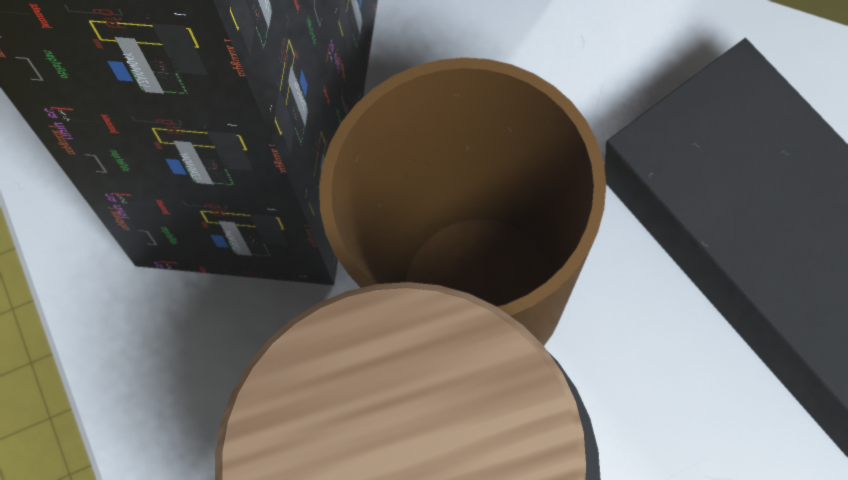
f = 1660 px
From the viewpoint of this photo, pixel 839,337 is 43.8 cm away.
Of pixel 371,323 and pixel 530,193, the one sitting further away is pixel 530,193.
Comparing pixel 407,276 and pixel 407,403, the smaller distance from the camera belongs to pixel 407,403.
